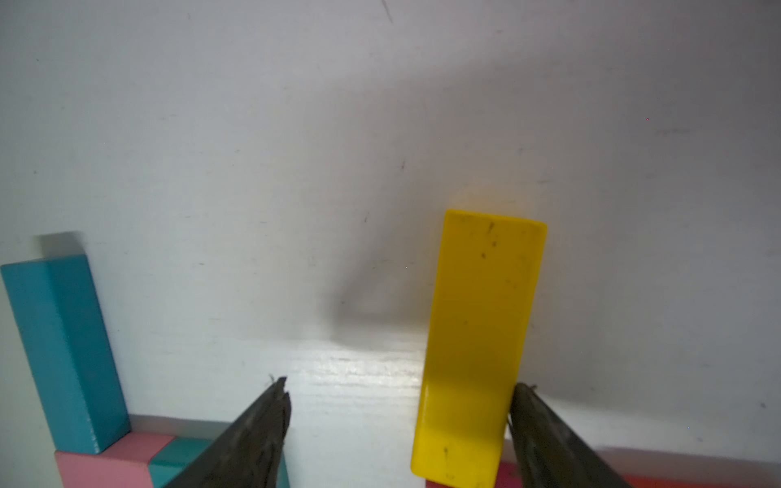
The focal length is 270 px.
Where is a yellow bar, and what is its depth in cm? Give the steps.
Position in the image: (492, 248)
Endpoints: (428, 344), (520, 358)
Span in the image = sqrt((520 - 428)**2 + (358 - 344)**2) = 93 px
True span ~ 3.0 cm
Depth = focal length * true span / span in the image = 270 * 3.0 / 93 = 8.7 cm
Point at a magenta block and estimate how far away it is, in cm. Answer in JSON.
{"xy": [115, 468], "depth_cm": 12.9}
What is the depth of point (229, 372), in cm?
12.7
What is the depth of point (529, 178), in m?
0.094
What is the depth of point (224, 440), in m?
0.070
